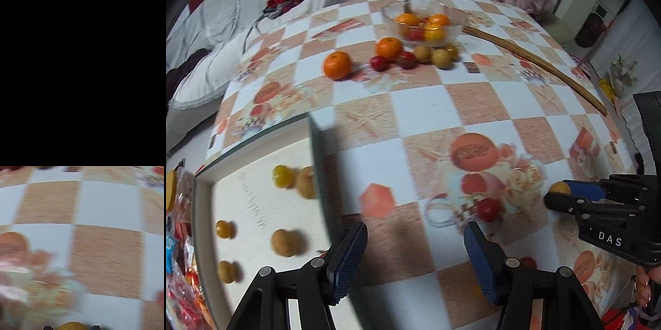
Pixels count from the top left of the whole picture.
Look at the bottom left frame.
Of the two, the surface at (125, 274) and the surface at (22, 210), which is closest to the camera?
Closer: the surface at (125, 274)
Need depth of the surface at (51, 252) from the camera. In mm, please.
It's 147 mm away.
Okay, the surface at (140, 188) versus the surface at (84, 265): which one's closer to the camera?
The nearer one is the surface at (84, 265).
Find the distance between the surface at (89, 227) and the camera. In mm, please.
Roughly 155 mm from the viewpoint.
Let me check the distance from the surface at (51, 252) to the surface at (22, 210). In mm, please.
That's roughly 64 mm.
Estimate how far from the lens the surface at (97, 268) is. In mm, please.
138 mm from the camera.
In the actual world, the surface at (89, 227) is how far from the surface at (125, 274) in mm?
I get 54 mm.
